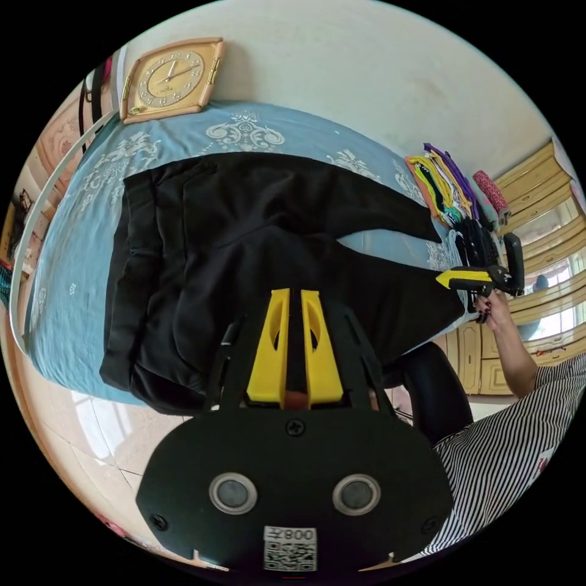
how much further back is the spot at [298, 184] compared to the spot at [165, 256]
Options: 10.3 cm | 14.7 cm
14.7 cm
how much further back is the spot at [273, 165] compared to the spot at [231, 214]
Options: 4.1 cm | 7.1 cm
7.1 cm
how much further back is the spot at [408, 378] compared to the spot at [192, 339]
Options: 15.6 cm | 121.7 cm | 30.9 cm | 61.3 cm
30.9 cm
